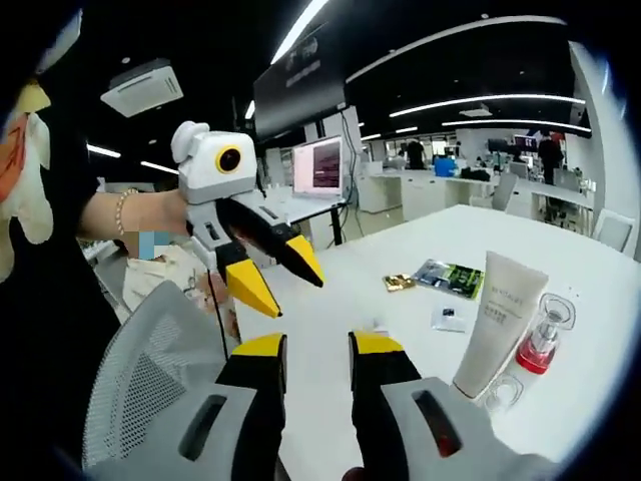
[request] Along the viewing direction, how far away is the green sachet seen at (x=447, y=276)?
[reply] 0.412 m.
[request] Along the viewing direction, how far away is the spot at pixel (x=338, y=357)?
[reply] 0.282 m.
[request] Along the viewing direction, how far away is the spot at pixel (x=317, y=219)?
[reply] 2.229 m.
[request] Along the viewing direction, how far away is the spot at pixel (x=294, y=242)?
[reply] 0.185 m.
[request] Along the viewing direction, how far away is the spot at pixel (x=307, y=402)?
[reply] 0.213 m.
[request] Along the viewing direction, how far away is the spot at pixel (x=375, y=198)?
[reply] 3.752 m.
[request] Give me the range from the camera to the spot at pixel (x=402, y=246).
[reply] 0.617 m.
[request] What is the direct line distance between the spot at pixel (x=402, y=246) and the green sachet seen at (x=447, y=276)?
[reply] 0.217 m.
